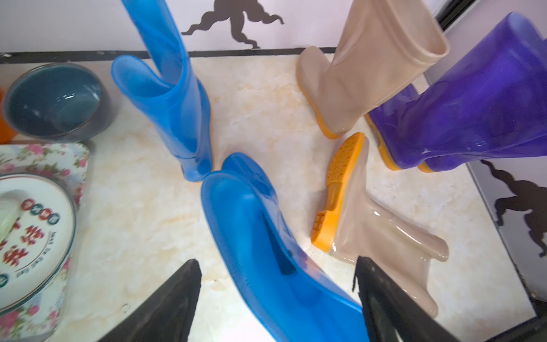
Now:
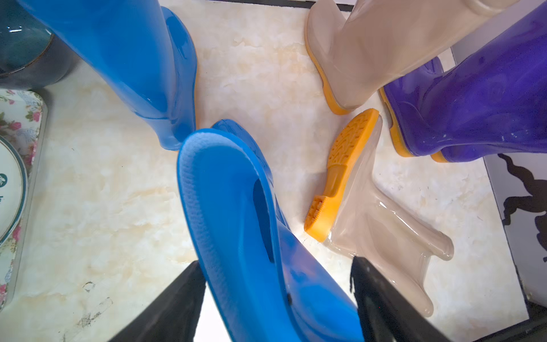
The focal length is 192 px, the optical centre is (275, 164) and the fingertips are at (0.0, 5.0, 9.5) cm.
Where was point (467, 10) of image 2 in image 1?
[409, 64]
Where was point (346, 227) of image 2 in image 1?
[348, 236]
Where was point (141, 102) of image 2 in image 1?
[181, 147]
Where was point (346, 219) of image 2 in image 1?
[346, 229]
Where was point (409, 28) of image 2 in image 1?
[375, 74]
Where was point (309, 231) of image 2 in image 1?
[315, 243]
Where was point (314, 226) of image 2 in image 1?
[319, 238]
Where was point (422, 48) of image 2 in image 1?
[386, 88]
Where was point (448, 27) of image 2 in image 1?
[402, 73]
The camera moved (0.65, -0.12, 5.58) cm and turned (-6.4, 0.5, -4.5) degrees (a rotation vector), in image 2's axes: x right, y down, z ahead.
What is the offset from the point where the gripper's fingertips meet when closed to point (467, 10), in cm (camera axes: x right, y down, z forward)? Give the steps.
In image 1: (409, 64)
Lens distortion: small
Without the rotation = (409, 64) rotated by (6.4, -0.5, 4.5) degrees = (424, 48)
Shift in x = 424 - 467 = -43 px
Pixels from centre = 424 - 275 = 149 px
Depth = (focal length · move right - pixels from centre · move ahead) / shift = (192 · 0.65 - 149 · 5.58) / (-43) = (124.8 - 831.42) / (-43) = -706.62 / (-43) = 16.4 cm
Right of the camera ≈ 16.5 cm
Down from the camera ≈ -12.4 cm
Offset = (right, down, depth) - fingertips = (16.5, -12.4, 16.4) - (0.0, 5.0, 9.5) = (16.5, -17.4, 6.9) cm
Between the fingers? no
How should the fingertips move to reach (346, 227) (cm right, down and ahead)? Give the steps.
In image 1: (348, 236)
Lens distortion: small
Without the rotation = (348, 236) rotated by (6.4, -0.5, 4.5) degrees = (339, 217)
Shift in y = 217 - 227 = -10 px
Pixels from centre = 217 - 164 = 53 px
Depth = (focal length · move down - pixels from centre · move ahead) / shift = (192 · (-0.12) - 53 · 5.58) / (-10) = (-23.04 - 295.74) / (-10) = -318.78 / (-10) = 31.9 cm
Right of the camera ≈ 11.9 cm
Down from the camera ≈ 9.9 cm
Offset = (right, down, depth) - fingertips = (11.9, 9.9, 31.9) - (0.0, 5.0, 9.5) = (11.9, 4.9, 22.4) cm
Between the fingers? no
